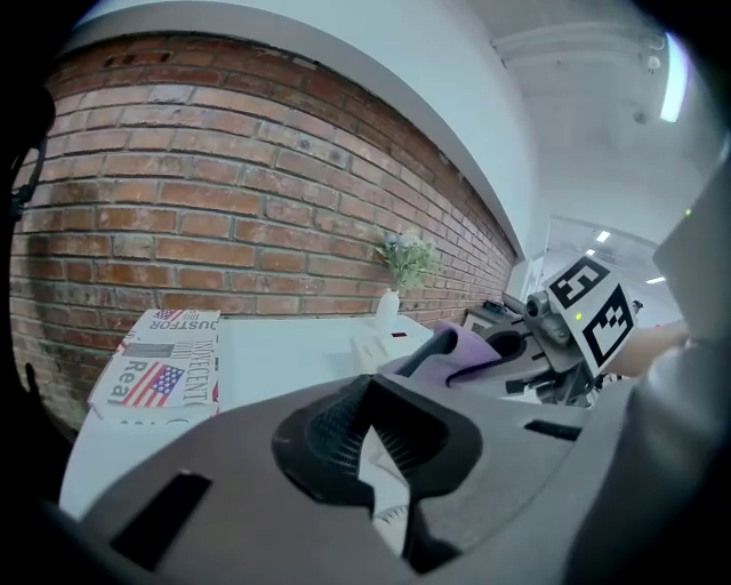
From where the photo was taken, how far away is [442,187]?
0.646m

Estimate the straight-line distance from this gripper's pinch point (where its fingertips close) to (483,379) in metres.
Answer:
0.112

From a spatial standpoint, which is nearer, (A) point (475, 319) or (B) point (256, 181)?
(B) point (256, 181)

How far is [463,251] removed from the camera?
89.8 centimetres

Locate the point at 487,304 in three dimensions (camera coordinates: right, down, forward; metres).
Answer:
(1.082, 0.121, 1.380)

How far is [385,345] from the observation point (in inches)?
12.13

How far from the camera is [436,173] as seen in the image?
60.2 cm

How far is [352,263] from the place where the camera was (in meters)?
0.514

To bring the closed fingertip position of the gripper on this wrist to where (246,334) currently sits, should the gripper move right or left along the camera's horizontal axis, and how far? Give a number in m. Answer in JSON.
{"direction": "left", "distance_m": 0.273}

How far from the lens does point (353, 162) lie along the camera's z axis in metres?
0.414

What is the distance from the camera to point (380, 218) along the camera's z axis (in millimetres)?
523

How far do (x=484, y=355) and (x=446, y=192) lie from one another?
2.491ft

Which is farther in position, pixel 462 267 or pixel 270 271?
pixel 462 267

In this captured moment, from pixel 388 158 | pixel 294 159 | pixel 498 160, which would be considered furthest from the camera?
pixel 498 160

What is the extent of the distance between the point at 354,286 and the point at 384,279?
0.122 m

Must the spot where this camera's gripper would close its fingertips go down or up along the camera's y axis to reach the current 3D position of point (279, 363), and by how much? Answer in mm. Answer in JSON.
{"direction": "down", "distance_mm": 78}

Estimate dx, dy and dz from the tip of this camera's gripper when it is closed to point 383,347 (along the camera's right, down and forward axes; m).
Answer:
(0.020, 0.049, 0.192)

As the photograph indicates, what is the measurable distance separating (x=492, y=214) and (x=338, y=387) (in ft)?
4.749

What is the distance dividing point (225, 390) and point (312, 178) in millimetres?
465

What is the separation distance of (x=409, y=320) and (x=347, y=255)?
0.352 metres

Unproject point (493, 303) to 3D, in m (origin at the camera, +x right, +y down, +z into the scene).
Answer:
(1.137, 0.110, 1.351)

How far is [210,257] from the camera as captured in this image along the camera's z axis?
0.298 metres

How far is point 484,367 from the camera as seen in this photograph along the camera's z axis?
5.77 inches

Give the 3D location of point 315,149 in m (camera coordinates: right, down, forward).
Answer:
(-0.128, -0.353, 0.348)

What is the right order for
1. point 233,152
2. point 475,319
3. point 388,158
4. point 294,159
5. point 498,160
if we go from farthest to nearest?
1. point 475,319
2. point 498,160
3. point 388,158
4. point 294,159
5. point 233,152

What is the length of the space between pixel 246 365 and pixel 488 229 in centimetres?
144.7
